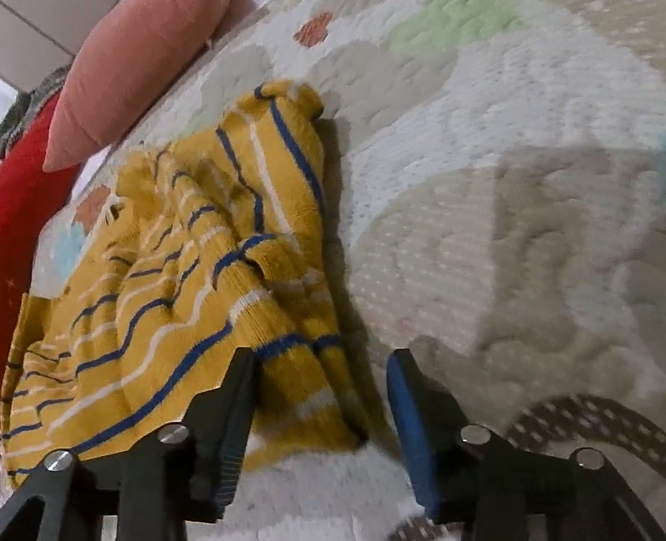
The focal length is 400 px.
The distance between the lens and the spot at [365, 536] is 11 cm.
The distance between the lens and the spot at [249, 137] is 21 cm.
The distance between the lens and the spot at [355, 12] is 26 cm.
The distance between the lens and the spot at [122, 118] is 51 cm.
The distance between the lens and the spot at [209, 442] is 8 cm.
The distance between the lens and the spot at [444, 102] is 17 cm.
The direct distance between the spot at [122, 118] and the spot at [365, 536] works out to 61 cm.
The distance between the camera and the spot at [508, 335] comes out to 12 cm.
